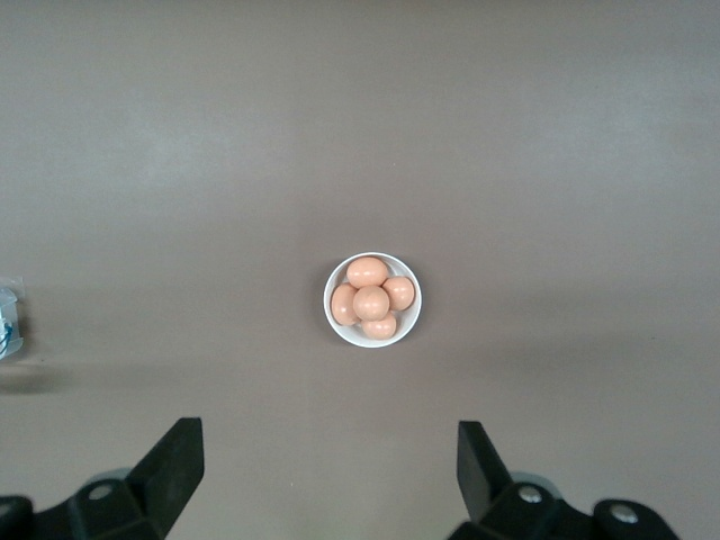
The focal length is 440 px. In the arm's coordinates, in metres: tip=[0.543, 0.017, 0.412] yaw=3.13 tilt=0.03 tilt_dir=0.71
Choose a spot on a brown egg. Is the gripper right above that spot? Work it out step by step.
Brown egg: pixel (366, 270)
Going straight down, the gripper lands at: (356, 280)
Offset right in the picture ≈ 0.011 m
Offset up in the picture ≈ 0.012 m
Picture right, in the arm's axes = (cos(yaw), sin(yaw)) = (cos(3.13), sin(3.13)) = (-1.000, 0.012)
Picture up, in the arm's axes = (-sin(yaw), cos(yaw)) = (-0.012, -1.000)
Move = offset right × picture right + offset up × picture up = 0.011 × (-1.000, 0.012) + 0.012 × (-0.012, -1.000) = (-0.011, -0.012) m
Goal = tip + move = (0.543, 0.017) + (-0.011, -0.012) = (0.532, 0.005) m
Length of the move = √((-0.011)² + (-0.012)²) = 0.016 m
Lined up (within 0.02 m)? 0.016 < 0.02, so yes
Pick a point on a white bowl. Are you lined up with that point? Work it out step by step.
White bowl: pixel (353, 334)
Going straight down, the gripper lands at: (356, 280)
Offset right in the picture ≈ -0.005 m
Offset up in the picture ≈ -0.071 m
Picture right, in the arm's axes = (cos(yaw), sin(yaw)) = (cos(3.13), sin(3.13)) = (-1.000, 0.012)
Picture up, in the arm's axes = (-sin(yaw), cos(yaw)) = (-0.012, -1.000)
Move = offset right × picture right + offset up × picture up = -0.005 × (-1.000, 0.012) + (-0.071) × (-0.012, -1.000) = (0.006, 0.071) m
Goal = tip + move = (0.543, 0.017) + (0.006, 0.071) = (0.549, 0.088) m
Length of the move = √(0.006² + 0.071²) = 0.071 m
Lined up (within 0.02 m)? 0.071 ≥ 0.02, so no
